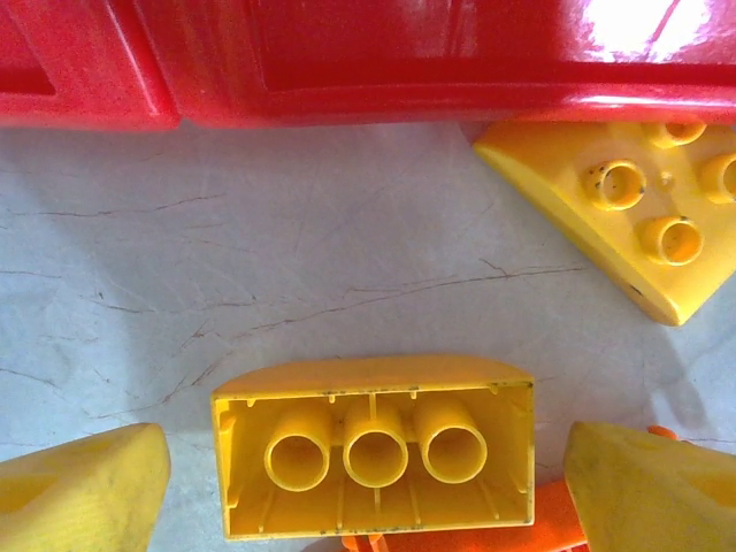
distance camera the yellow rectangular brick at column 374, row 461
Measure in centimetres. roughly 9.4 centimetres
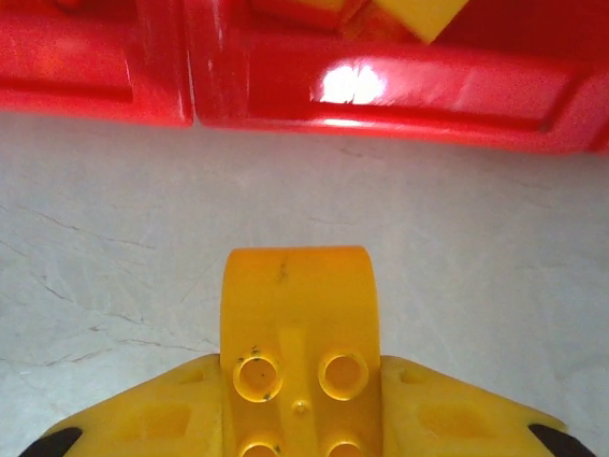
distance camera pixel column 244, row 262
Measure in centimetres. roughly 9.0 centimetres
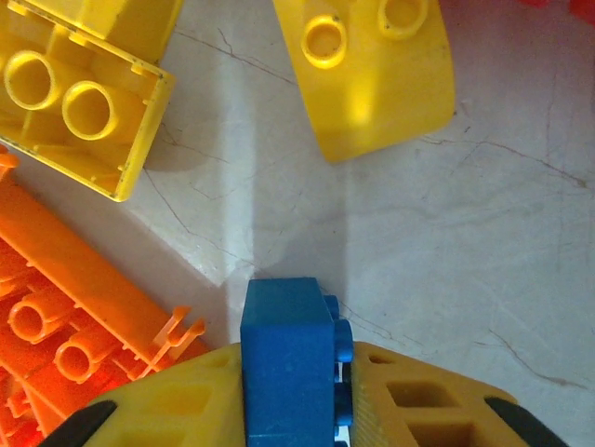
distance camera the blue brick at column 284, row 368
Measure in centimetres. roughly 7.5 centimetres
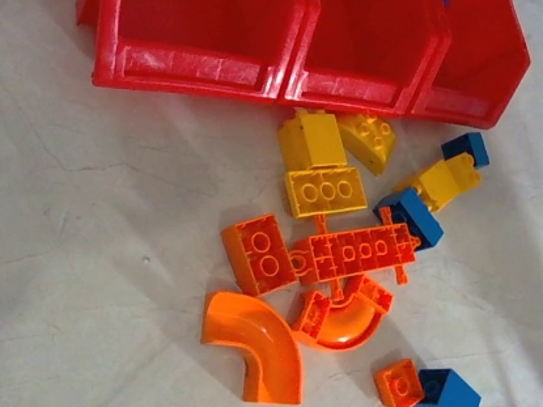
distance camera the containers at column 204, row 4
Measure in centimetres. roughly 38.0 centimetres
